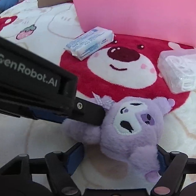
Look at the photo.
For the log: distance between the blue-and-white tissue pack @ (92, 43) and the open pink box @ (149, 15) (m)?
The blue-and-white tissue pack @ (92, 43) and the open pink box @ (149, 15) are 0.109 m apart.
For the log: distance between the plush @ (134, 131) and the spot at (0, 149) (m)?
The plush @ (134, 131) and the spot at (0, 149) are 0.158 m apart.
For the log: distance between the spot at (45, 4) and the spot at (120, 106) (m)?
The spot at (45, 4) and the spot at (120, 106) are 0.557 m apart.
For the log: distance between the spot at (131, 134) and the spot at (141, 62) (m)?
The spot at (131, 134) and the spot at (141, 62) are 0.146 m apart.
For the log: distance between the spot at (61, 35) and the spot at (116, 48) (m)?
The spot at (61, 35) and the spot at (116, 48) are 0.143 m apart.
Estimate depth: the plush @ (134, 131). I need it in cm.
The plush @ (134, 131) is at a depth of 11.4 cm.
